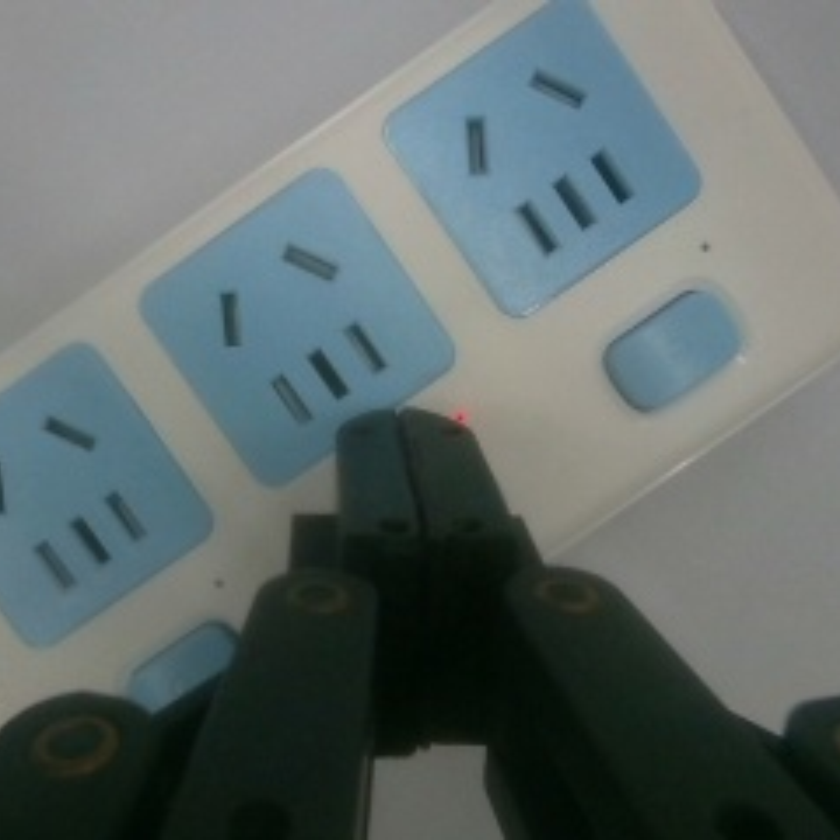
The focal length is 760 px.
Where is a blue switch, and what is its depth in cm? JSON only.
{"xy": [680, 344], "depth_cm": 10.7}
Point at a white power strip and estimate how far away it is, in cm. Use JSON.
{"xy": [547, 253], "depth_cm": 10.7}
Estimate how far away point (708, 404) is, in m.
0.108
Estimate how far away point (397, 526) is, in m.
0.075
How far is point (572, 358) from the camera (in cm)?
10.8
